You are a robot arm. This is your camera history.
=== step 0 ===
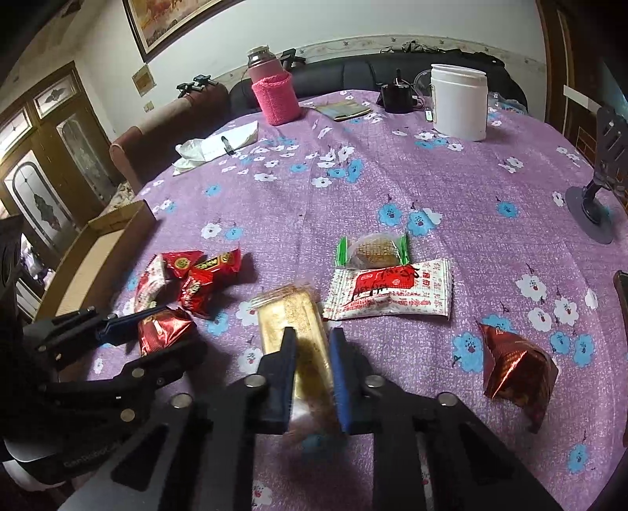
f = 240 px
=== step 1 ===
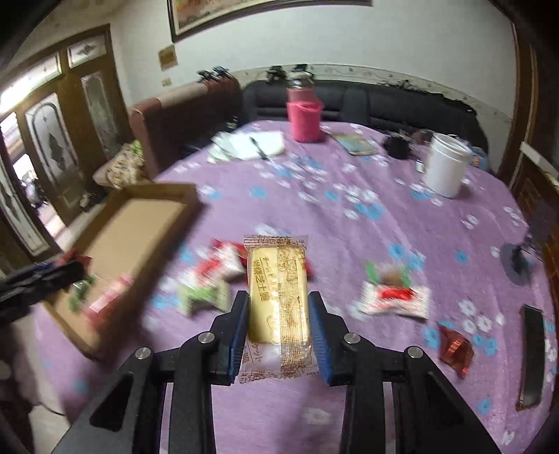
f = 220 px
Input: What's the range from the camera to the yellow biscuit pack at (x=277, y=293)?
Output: About 0.123 m from the camera.
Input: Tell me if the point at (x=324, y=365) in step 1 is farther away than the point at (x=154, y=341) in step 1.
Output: No.
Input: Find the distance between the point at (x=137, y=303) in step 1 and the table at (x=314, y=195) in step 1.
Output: Close to 0.303 m.
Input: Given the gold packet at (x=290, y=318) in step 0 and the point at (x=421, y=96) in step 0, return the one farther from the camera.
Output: I think the point at (x=421, y=96) in step 0.
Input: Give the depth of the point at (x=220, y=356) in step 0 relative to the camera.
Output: Somewhere near 0.144 m.
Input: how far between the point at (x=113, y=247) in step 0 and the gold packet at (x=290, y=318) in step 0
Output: Just about 0.246 m.
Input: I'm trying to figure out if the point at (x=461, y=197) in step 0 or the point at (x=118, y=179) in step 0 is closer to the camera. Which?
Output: Going with the point at (x=461, y=197) in step 0.
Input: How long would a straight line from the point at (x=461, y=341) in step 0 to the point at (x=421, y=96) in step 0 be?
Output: About 0.458 m, straight-line.
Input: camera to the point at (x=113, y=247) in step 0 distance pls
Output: Looks like 0.218 m.
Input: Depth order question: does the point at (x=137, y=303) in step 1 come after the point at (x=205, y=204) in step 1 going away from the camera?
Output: No.
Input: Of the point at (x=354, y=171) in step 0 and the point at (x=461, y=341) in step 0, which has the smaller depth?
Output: Looks like the point at (x=461, y=341) in step 0.
